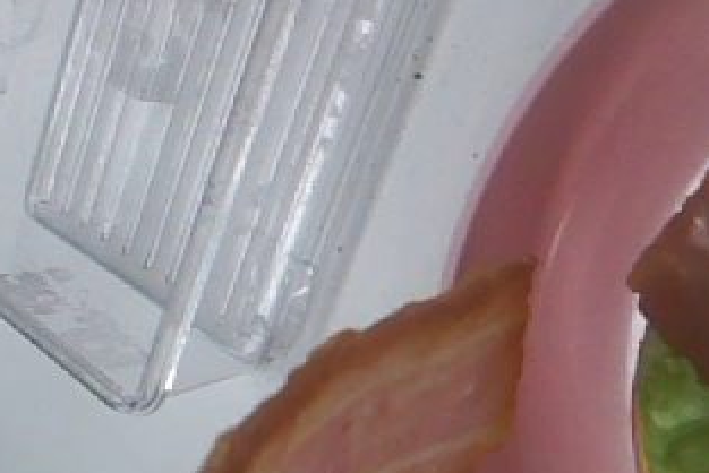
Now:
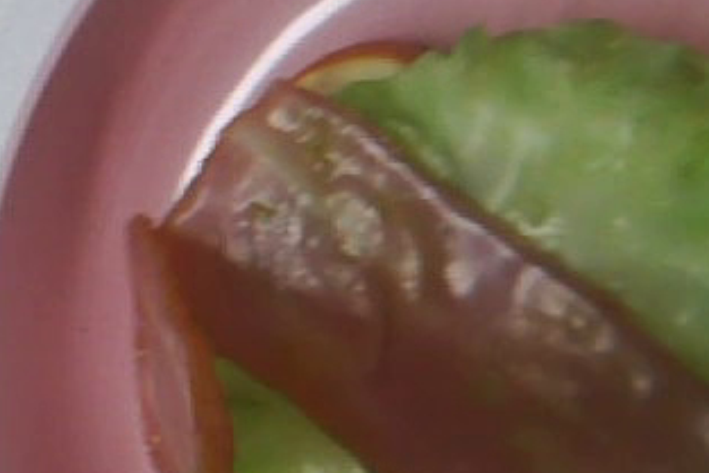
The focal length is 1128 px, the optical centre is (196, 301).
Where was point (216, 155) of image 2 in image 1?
[703, 192]
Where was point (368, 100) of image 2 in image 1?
out of view
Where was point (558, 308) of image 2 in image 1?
out of view
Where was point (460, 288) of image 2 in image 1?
out of view
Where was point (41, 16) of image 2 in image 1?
[485, 68]
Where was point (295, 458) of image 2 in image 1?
out of view
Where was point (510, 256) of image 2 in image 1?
out of view
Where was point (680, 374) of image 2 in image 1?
out of view
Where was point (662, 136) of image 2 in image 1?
out of view
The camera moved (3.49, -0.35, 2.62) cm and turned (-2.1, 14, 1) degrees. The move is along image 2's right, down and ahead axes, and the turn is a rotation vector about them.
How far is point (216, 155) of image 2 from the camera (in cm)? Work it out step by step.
Match in image 1: (703, 192)
Lens distortion: small
Without the rotation = (703, 192) rotated by (2.1, -14, -1) degrees = (398, 154)
Disparity in x = 398 - 216 = 182 px
Pixels from centre = 398 - 196 = 202 px
Depth = (focal length * move right - pixels from centre * move ahead) / disparity = (1128 * 3.49 - 202 * 2.62) / 182 = (3936.72 - 529.24) / 182 = 3407.48 / 182 = 18.7 cm
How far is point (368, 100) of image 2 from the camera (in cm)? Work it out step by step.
Match in image 1: out of view, so can't triangulate
Depth ~ 18.4 cm
